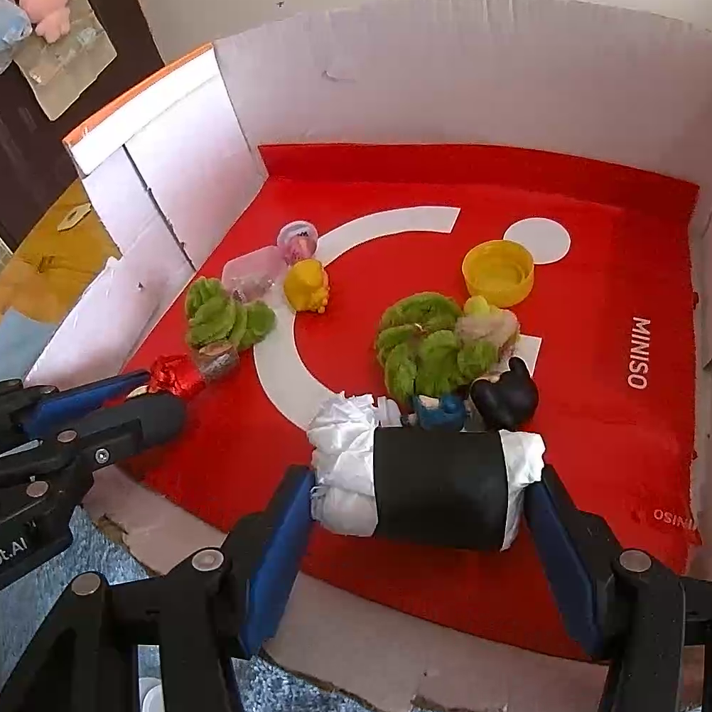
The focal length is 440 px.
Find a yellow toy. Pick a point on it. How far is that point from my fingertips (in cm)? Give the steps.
Where the fingertips would meet: pixel (421, 482), depth ≈ 12.9 cm
Yellow toy: pixel (305, 285), depth ≈ 18.2 cm
Ahead = object depth - fingertip depth = 18.2 - 12.9 = 5.3 cm
Right of the fingertips ≈ -4.9 cm
Down from the fingertips ≈ -6.9 cm
Straight-line distance = √(ahead² + right² + down²) = √(5.3² + (-4.9)² + (-6.9)²) = 10.0 cm
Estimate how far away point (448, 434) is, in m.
0.117
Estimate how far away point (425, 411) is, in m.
0.129
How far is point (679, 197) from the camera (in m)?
0.176
